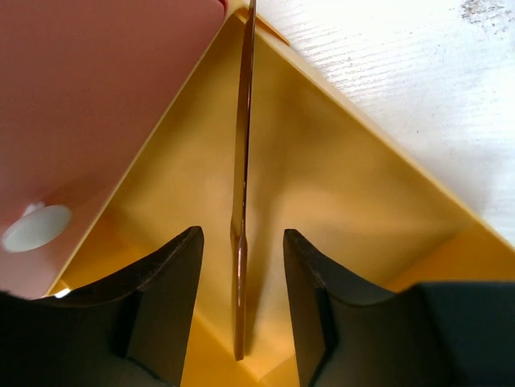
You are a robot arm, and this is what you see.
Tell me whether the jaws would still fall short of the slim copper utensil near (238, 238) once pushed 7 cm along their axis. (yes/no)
no
